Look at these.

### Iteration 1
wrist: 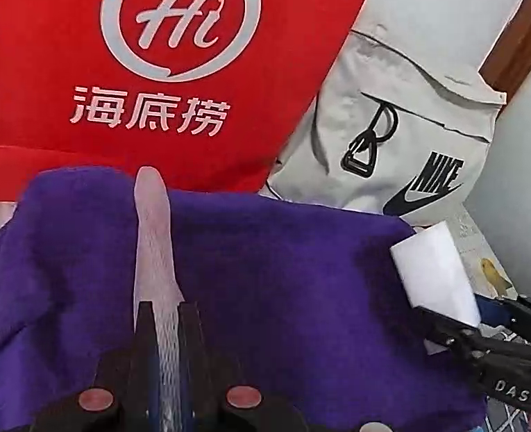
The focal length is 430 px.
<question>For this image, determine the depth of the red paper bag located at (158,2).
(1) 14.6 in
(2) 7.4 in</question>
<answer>(2) 7.4 in</answer>

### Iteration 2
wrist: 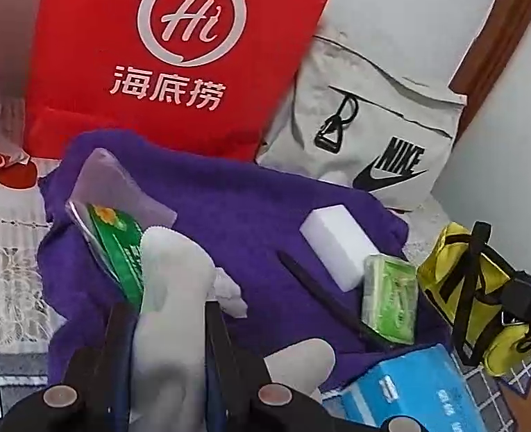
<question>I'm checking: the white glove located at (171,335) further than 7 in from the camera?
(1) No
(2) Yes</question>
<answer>(1) No</answer>
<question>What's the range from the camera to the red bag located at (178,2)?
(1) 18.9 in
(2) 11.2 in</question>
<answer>(2) 11.2 in</answer>
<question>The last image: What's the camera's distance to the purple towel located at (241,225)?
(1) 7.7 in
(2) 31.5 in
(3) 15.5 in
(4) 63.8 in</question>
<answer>(3) 15.5 in</answer>
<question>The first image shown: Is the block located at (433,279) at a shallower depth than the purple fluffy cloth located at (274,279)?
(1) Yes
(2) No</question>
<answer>(1) Yes</answer>

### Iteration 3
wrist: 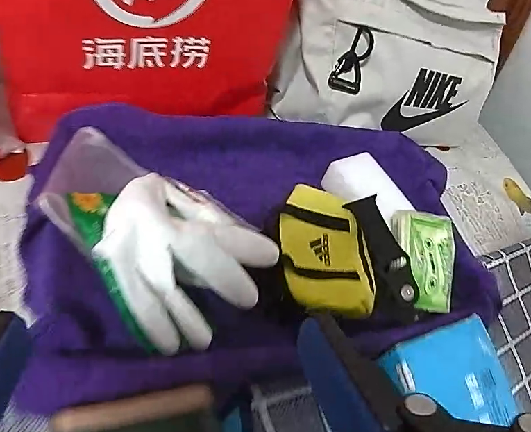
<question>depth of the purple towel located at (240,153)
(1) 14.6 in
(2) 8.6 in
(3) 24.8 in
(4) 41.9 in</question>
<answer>(1) 14.6 in</answer>
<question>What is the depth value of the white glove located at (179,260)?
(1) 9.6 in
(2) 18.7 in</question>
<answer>(1) 9.6 in</answer>
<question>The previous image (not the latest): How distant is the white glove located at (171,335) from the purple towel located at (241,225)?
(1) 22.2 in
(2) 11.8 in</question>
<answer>(2) 11.8 in</answer>
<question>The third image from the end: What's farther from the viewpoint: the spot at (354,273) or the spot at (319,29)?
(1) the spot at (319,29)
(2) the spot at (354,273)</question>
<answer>(2) the spot at (354,273)</answer>
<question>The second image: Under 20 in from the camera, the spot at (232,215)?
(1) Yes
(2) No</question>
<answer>(1) Yes</answer>
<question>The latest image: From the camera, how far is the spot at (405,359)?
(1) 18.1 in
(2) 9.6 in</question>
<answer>(2) 9.6 in</answer>
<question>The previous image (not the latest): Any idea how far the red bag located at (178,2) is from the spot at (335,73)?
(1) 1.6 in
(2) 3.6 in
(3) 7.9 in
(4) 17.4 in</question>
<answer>(3) 7.9 in</answer>
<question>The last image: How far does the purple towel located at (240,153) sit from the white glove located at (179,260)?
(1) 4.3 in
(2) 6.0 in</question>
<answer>(2) 6.0 in</answer>
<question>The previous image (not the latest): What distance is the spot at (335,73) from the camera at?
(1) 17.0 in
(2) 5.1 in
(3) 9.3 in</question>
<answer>(1) 17.0 in</answer>
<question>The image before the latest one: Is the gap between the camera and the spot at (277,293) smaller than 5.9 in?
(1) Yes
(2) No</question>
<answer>(2) No</answer>
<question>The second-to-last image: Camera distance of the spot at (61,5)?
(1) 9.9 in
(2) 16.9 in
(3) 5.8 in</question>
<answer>(1) 9.9 in</answer>
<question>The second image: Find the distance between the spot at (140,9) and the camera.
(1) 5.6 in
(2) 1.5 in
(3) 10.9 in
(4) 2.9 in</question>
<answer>(3) 10.9 in</answer>
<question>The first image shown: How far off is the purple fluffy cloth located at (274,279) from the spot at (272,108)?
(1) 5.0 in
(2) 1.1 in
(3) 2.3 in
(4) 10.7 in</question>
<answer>(1) 5.0 in</answer>
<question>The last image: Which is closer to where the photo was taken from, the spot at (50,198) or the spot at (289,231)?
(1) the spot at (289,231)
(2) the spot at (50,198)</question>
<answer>(2) the spot at (50,198)</answer>
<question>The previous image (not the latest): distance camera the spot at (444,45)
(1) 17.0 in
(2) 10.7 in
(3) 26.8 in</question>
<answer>(3) 26.8 in</answer>
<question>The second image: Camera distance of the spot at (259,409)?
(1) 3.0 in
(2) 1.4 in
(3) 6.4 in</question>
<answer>(1) 3.0 in</answer>
